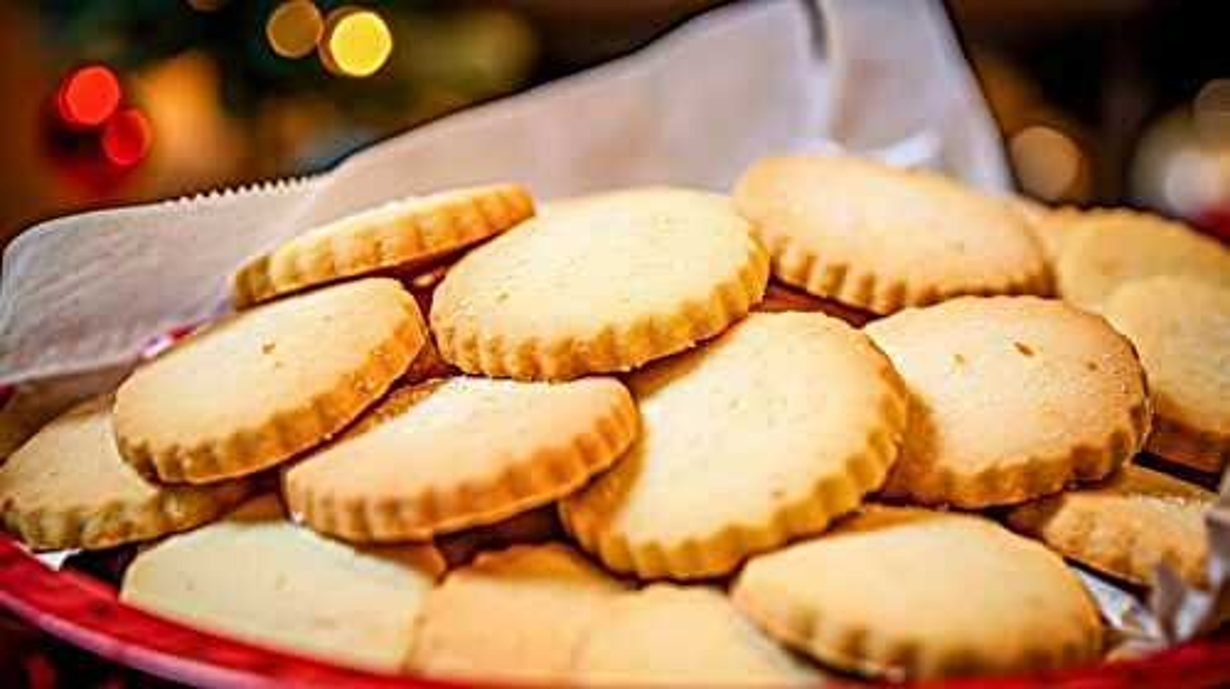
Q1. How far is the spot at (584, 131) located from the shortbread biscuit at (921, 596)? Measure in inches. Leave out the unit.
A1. 8.3

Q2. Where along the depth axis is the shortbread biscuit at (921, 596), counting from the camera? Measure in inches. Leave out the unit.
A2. 16.1

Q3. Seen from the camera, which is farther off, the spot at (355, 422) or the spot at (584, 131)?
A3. spot at (584, 131)

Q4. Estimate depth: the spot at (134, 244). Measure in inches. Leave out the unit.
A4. 19.6

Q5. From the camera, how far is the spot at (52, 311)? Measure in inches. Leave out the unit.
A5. 19.5

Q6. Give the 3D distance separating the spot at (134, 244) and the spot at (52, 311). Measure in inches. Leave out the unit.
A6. 0.9

